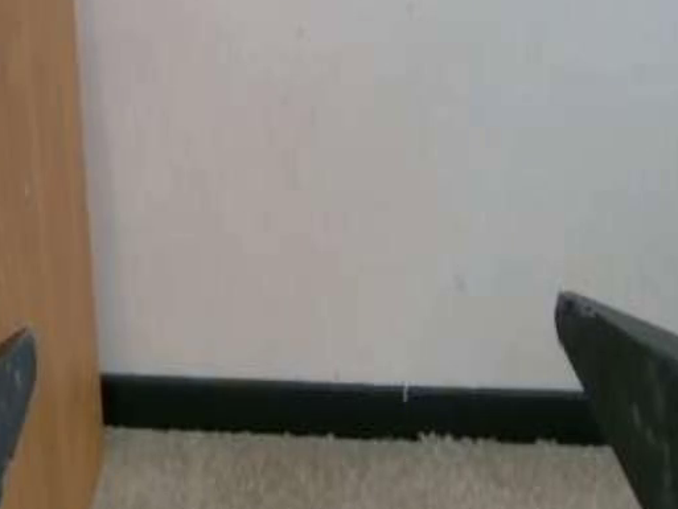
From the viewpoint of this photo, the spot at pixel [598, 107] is 0.657 m away.
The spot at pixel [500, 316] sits 0.713 m from the camera.
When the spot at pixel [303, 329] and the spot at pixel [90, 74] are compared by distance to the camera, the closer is the spot at pixel [90, 74].
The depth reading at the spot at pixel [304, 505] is 0.645 m.
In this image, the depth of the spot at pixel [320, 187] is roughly 0.648 m.
